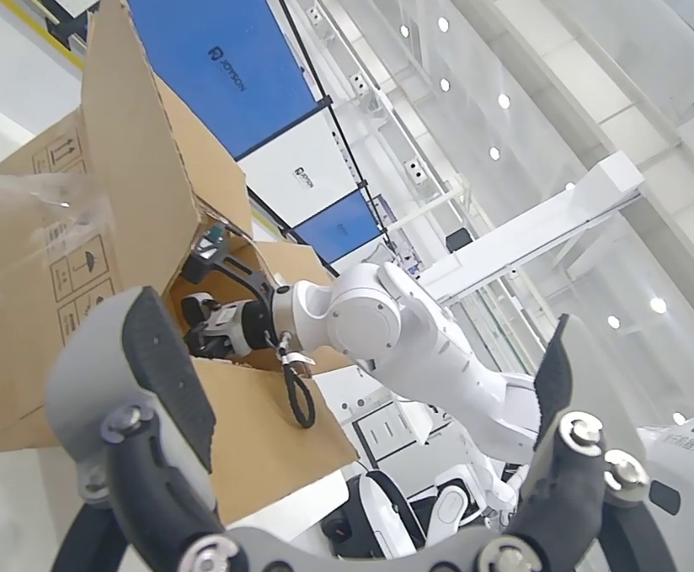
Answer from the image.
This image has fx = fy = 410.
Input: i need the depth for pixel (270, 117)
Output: 3.33 metres
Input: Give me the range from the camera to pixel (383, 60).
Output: 7.24 metres
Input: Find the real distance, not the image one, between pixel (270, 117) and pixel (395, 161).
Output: 4.06 metres
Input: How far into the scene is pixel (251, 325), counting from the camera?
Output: 0.43 metres
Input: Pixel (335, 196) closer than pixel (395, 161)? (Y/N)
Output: Y
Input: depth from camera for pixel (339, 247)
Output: 5.82 metres
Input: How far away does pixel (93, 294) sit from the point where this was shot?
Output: 0.28 metres
